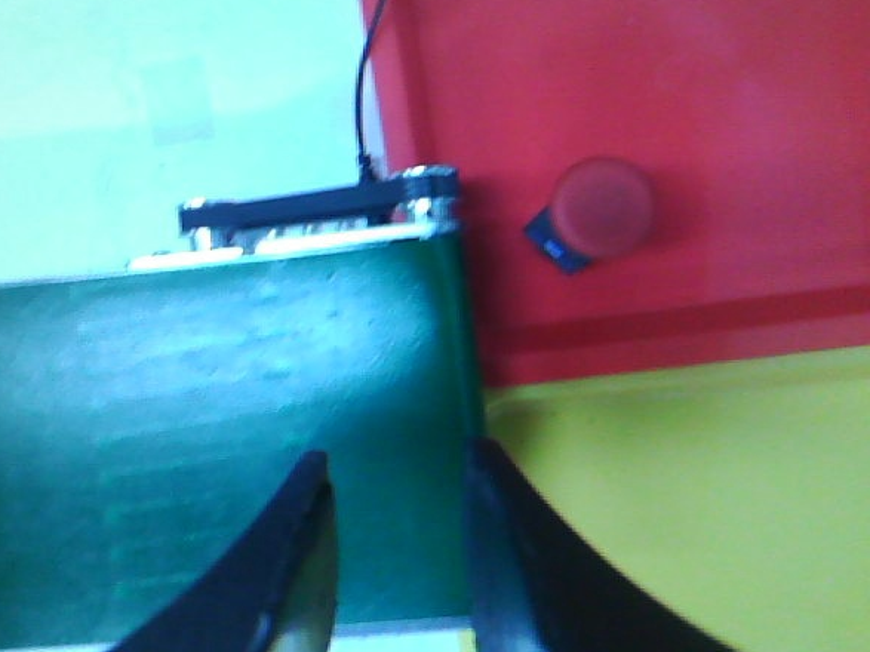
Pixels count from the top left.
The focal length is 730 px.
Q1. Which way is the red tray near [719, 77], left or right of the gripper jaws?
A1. right

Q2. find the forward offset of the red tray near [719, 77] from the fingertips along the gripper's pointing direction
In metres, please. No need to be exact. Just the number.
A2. 0.25

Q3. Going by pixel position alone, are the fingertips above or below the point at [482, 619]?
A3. above

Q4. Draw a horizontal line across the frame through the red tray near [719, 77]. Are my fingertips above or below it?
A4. below

